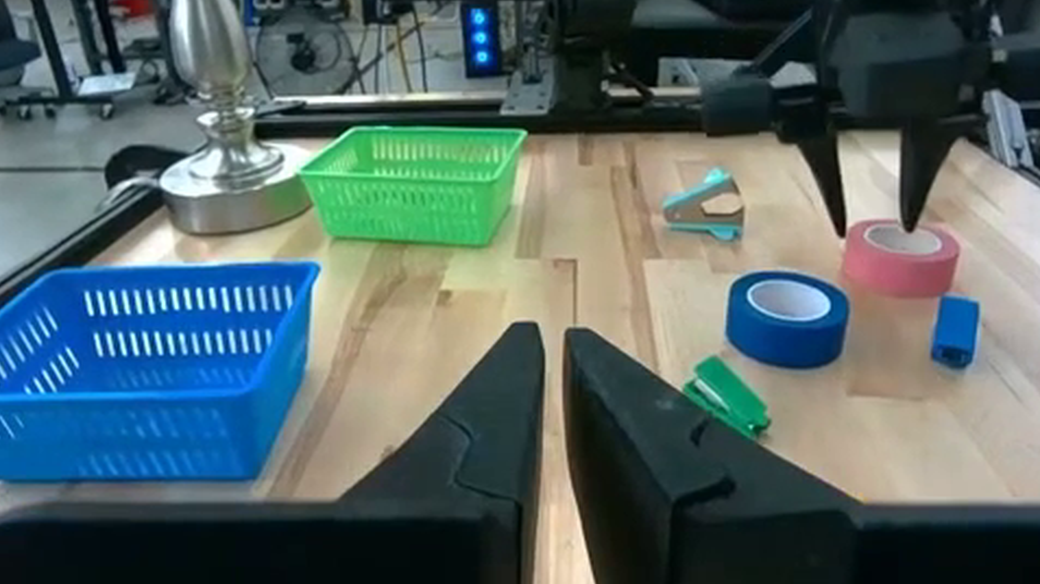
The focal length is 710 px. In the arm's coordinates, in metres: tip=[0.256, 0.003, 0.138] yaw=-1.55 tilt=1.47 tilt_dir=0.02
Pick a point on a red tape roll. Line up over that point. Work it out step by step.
Red tape roll: at (903, 262)
Spot straight below the gripper: below the image
Gap right in the image ≈ 0.234 m
Gap up in the image ≈ 0.283 m
Image right, in the arm's axes = (cos(yaw), sin(yaw)) = (cos(-1.55), sin(-1.55)) = (0.021, -1.000)
Image up, in the arm's axes = (-sin(yaw), cos(yaw)) = (1.000, 0.021)
Move = gap right * image right + gap up * image up = 0.234 * (0.021, -1.000) + 0.283 * (1.000, 0.021) = (0.288, -0.228) m
Target = tip + move = (0.256, 0.003) + (0.288, -0.228) = (0.544, -0.225) m
Length of the move = sqrt(0.288^2 + (-0.228)^2) = 0.367 m
Lined up already (within 0.02 m)? 0.367 >= 0.02, so no
